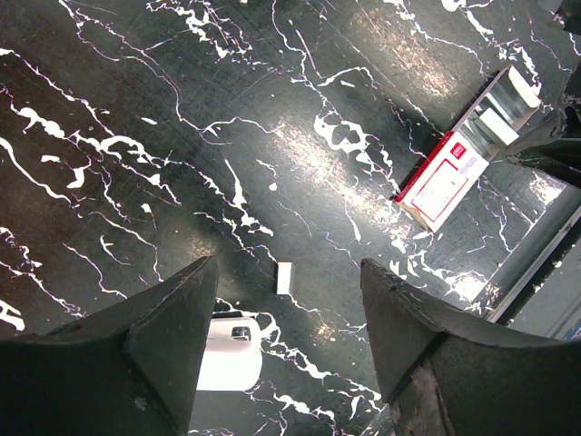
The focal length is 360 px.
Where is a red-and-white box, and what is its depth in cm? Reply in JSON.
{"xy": [455, 165], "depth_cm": 26.5}
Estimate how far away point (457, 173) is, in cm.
26.7
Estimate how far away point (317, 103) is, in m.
0.253
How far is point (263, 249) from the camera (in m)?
0.266
